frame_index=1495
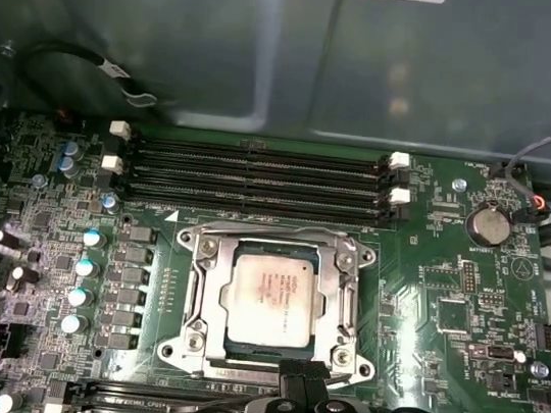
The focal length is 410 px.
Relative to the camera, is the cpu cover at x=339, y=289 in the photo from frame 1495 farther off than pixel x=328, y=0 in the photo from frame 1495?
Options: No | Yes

Yes

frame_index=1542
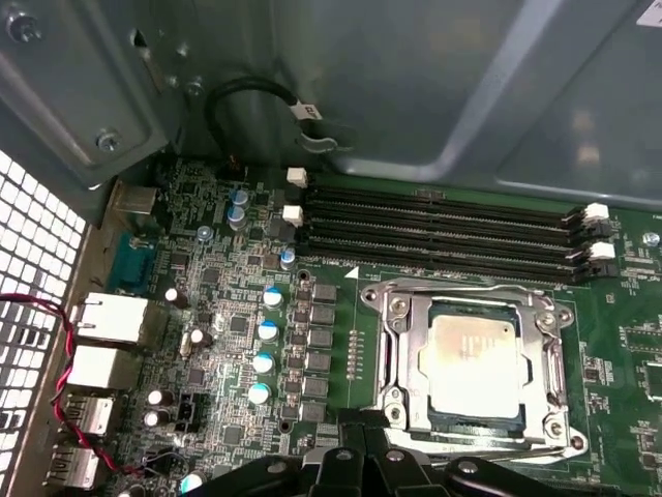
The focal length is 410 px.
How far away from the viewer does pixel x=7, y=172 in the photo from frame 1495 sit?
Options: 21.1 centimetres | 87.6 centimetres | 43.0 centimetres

21.1 centimetres

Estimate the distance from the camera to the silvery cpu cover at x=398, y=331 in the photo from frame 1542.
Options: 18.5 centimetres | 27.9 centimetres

18.5 centimetres

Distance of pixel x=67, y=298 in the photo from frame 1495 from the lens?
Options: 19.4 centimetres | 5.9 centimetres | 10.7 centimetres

19.4 centimetres

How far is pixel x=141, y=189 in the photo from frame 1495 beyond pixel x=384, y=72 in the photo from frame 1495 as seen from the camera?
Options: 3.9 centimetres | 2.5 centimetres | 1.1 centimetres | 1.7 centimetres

3.9 centimetres

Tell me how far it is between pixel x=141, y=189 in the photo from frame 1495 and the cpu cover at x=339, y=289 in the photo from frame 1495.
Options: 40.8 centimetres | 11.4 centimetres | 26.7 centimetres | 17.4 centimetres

11.4 centimetres

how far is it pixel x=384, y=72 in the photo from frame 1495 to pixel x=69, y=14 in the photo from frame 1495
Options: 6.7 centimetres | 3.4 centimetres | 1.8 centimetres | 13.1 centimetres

13.1 centimetres

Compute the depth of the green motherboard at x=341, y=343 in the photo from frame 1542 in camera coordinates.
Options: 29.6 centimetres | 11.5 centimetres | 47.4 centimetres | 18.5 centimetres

18.5 centimetres

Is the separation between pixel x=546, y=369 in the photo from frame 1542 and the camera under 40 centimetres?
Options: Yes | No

Yes

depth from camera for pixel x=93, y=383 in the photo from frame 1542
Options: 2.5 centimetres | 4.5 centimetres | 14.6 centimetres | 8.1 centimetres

14.6 centimetres

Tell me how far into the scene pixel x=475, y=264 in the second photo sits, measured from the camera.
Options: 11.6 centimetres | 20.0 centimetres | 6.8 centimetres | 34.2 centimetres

20.0 centimetres

